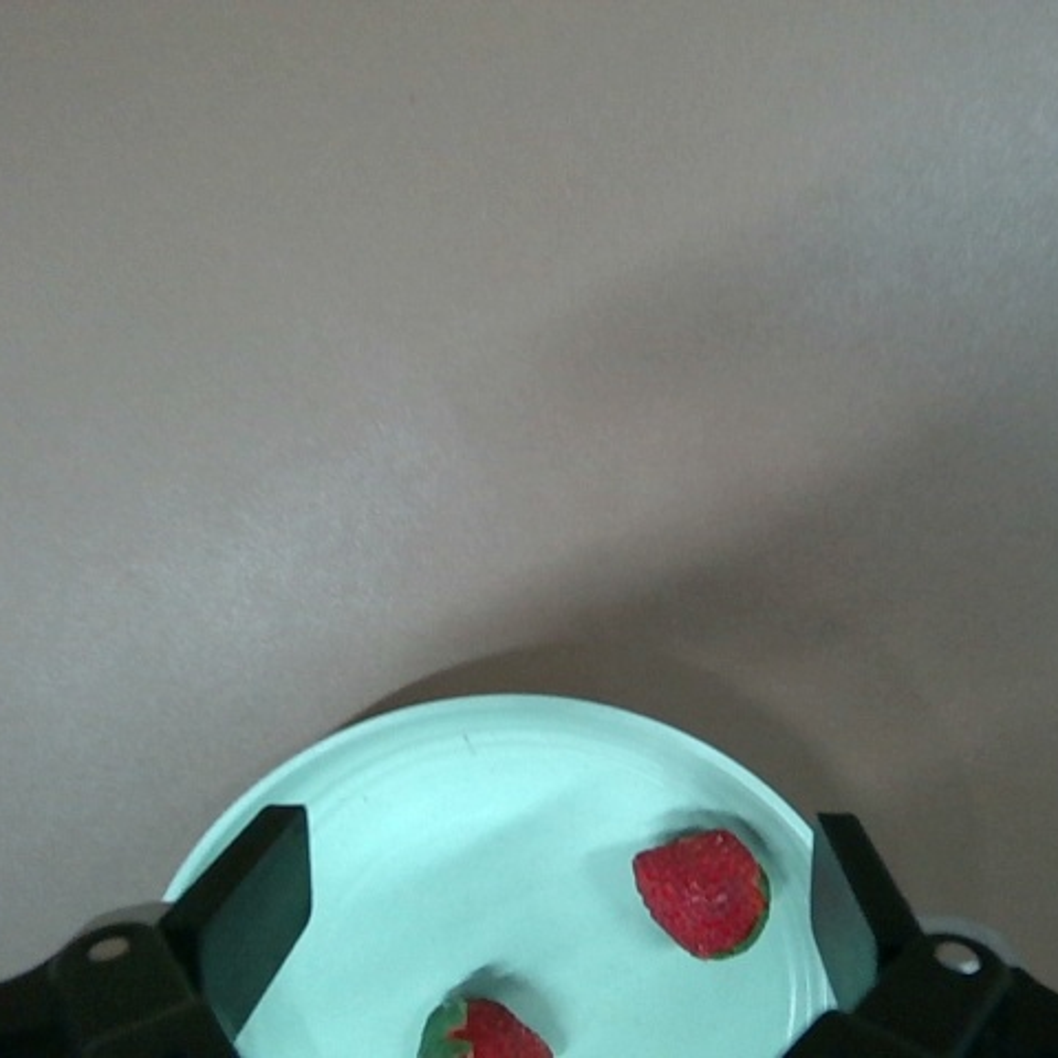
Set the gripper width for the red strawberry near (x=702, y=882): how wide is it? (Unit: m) Just about 0.032 metres.
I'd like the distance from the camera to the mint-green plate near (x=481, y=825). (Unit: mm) It's about 236 millimetres away.
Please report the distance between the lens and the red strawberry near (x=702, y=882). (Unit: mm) The depth is 216 millimetres.
